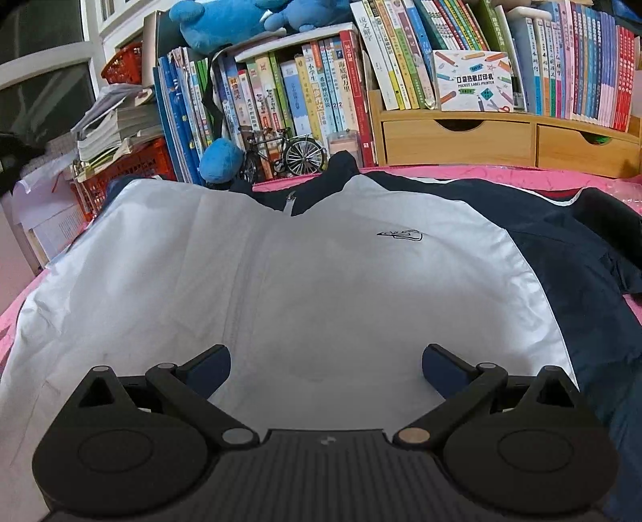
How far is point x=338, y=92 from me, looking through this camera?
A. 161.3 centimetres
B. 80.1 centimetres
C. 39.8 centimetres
C

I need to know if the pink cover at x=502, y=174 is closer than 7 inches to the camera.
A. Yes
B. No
B

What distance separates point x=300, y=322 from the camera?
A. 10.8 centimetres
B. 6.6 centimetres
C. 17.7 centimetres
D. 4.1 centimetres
C

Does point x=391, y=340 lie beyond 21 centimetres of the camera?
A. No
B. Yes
A

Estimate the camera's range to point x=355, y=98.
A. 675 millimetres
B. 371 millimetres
B

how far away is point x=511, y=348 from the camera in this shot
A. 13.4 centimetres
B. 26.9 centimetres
A

